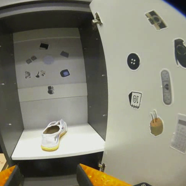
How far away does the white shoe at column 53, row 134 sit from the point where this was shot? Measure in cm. Around 36.7 centimeters.
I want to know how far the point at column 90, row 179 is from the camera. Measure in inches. Around 3.9 inches.
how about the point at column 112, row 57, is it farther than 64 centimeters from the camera No.
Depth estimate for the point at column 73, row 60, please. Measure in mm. Around 590 millimeters.
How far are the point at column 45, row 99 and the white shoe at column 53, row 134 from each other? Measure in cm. Around 23.8 centimeters.
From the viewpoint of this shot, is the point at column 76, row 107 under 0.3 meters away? No.
